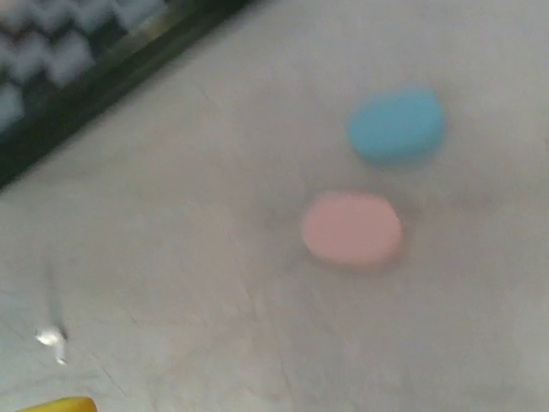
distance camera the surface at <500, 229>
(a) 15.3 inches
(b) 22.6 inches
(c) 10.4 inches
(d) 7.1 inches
c

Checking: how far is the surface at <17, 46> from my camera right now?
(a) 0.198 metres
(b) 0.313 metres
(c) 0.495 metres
c

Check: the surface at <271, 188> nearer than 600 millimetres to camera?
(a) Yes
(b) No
a

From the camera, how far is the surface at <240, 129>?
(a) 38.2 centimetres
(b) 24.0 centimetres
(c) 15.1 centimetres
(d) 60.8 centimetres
a

